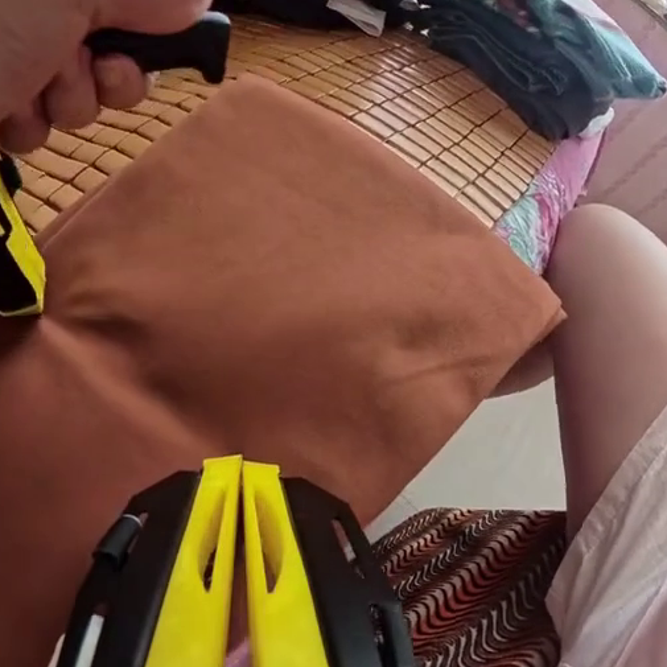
What depth would a depth sensor at the camera report for point x=252, y=437?
A. 19.5 cm B. 143.3 cm C. 38.0 cm D. 73.7 cm
-> A. 19.5 cm
Say which is nearer to the lens: point x=292, y=334 or point x=321, y=535.
A. point x=292, y=334 B. point x=321, y=535
-> B. point x=321, y=535
Tell me the distance from the viewpoint to point x=149, y=581.
A. 27.7 cm B. 12.6 cm C. 5.7 cm D. 60.8 cm
-> C. 5.7 cm
